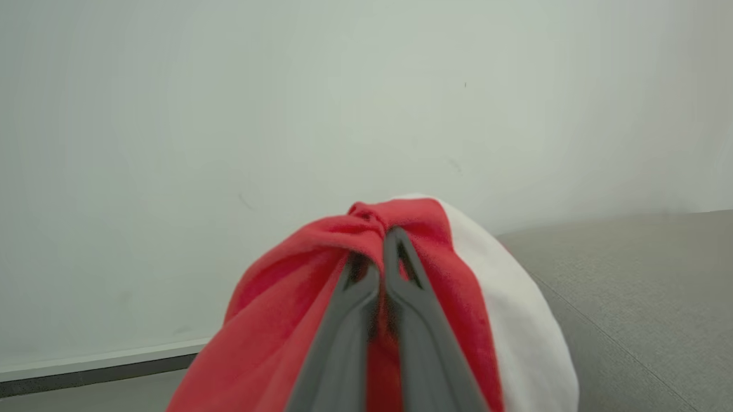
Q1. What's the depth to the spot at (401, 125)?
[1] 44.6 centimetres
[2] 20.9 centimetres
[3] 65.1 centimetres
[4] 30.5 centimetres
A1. 3

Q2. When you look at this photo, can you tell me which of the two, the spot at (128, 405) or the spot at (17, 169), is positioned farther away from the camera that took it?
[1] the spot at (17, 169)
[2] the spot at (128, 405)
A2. 2

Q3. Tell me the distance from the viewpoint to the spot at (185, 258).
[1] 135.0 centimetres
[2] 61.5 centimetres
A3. 2

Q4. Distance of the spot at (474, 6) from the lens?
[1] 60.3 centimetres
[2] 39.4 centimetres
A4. 1

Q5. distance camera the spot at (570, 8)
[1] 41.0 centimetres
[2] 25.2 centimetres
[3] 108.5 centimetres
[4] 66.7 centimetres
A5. 4

